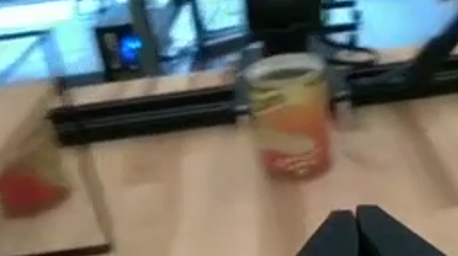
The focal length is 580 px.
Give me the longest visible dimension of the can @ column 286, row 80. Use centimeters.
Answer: Roughly 10.9 centimeters
